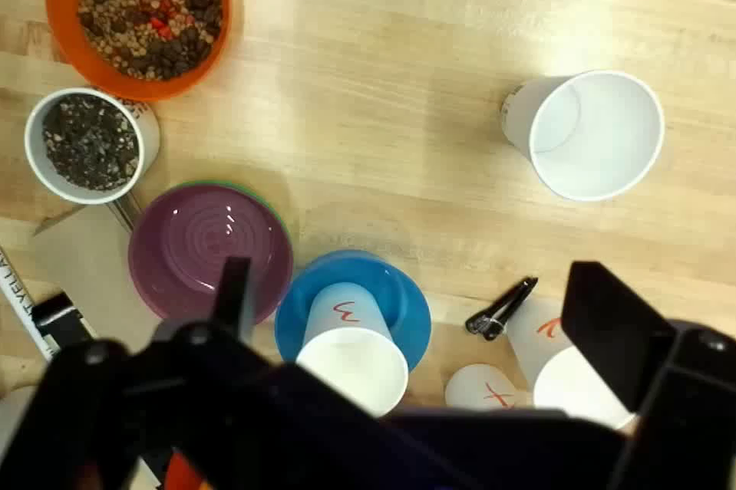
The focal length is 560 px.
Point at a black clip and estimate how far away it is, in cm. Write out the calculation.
Pixel: (500, 310)
Edges: (473, 335), (531, 292)
Apparent size = sqrt((531 - 473)^2 + (335 - 292)^2) = 72 px
True size ≈ 6.1 cm
Distance from the camera = focal length * true size / apparent size = 560 * 6.1 / 72 = 47.4 cm
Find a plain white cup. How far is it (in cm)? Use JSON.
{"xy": [599, 141], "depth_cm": 39.6}
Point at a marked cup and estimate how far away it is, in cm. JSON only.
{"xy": [344, 313], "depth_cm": 40.8}
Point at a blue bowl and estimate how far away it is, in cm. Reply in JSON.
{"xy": [401, 299], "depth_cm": 44.9}
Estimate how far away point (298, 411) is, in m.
0.085
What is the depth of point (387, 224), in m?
0.460
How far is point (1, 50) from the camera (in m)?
0.412
